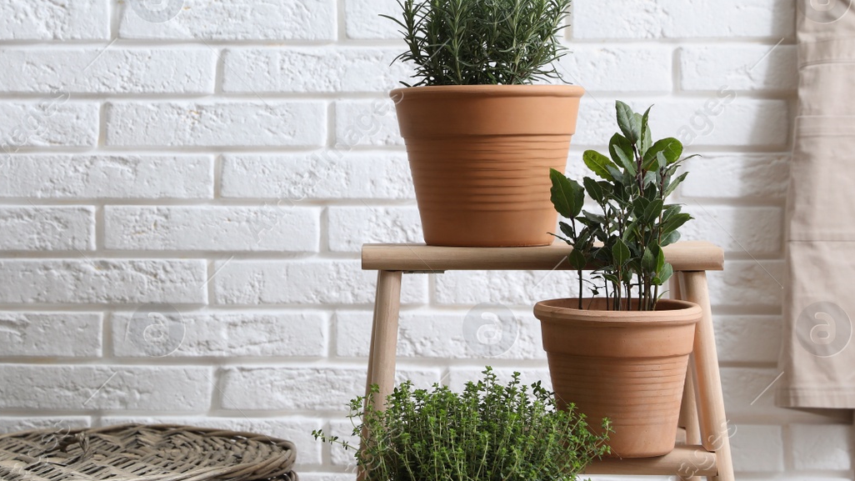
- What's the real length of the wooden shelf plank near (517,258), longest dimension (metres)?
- 0.4 meters
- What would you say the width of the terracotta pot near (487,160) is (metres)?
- 0.2 meters
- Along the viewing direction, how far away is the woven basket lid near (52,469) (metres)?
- 1.5 meters
